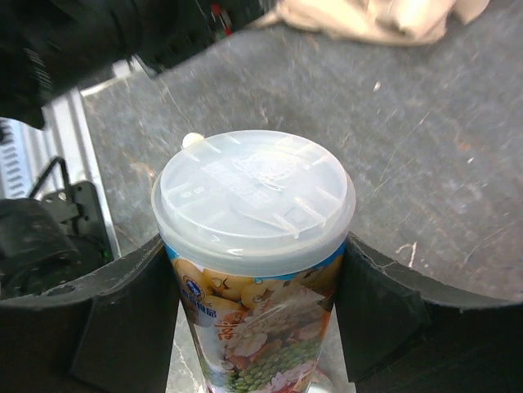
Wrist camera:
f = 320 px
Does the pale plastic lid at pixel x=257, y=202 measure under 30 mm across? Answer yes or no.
No
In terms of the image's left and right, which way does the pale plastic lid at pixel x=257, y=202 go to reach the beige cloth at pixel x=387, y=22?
right
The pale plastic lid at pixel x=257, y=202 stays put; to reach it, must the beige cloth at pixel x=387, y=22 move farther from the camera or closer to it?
closer
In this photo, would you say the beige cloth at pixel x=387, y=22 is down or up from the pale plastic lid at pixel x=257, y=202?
up
